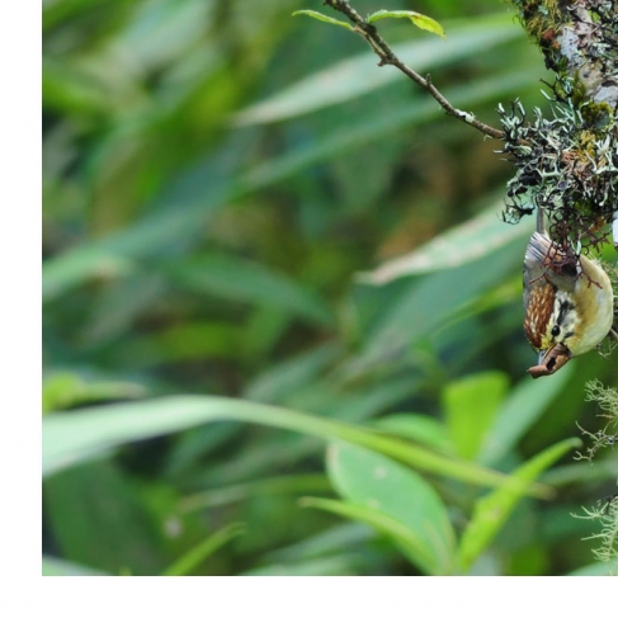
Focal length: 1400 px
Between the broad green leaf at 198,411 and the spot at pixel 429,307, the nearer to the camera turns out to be the broad green leaf at 198,411.
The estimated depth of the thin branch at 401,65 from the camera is 31.5 inches.
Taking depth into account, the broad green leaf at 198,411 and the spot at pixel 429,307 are 16.6 inches apart.
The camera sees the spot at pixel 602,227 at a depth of 33.0 inches.
